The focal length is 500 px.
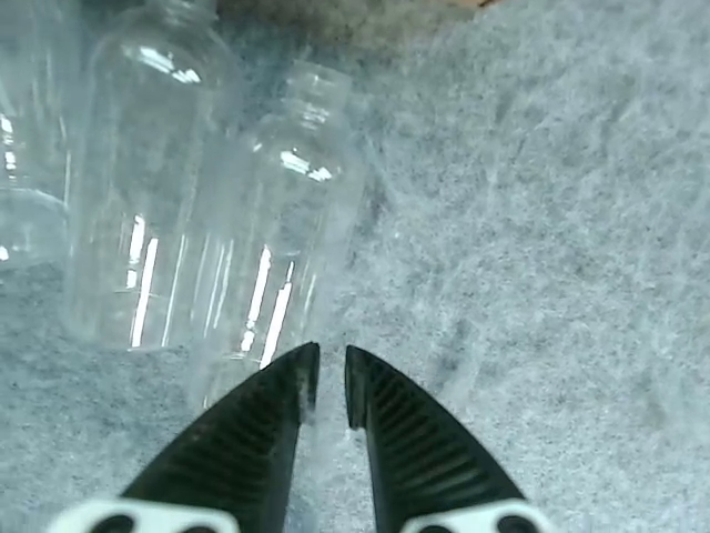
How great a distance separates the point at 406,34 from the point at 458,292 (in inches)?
3.47

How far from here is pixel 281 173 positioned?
0.169m

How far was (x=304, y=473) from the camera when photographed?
0.210 meters

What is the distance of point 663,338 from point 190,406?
0.604ft

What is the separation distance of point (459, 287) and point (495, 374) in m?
0.040

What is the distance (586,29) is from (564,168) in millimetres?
42

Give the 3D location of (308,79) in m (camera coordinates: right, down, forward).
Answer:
(-0.019, -0.060, 0.159)

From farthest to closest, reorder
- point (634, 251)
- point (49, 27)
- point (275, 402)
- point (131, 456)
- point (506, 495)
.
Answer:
point (131, 456), point (634, 251), point (49, 27), point (275, 402), point (506, 495)

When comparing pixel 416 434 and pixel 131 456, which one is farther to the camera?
pixel 131 456

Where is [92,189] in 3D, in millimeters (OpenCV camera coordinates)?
(-93, -26, 171)

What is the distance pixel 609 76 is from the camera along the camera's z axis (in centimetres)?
15.8

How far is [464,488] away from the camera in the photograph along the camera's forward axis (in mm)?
83

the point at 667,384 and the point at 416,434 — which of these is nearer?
the point at 416,434

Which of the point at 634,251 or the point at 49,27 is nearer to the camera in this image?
the point at 49,27

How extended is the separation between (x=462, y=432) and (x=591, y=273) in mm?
107

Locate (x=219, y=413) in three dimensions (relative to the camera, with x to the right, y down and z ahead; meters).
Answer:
(-0.030, 0.029, 0.100)

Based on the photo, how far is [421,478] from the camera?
87 mm

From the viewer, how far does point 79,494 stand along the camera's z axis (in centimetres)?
21.5

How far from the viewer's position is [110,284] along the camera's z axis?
0.182 m

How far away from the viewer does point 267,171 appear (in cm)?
16.9

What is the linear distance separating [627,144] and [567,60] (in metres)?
0.034

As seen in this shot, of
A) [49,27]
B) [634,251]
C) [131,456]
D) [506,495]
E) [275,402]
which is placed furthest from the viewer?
[131,456]

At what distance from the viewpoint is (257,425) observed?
9.8 centimetres
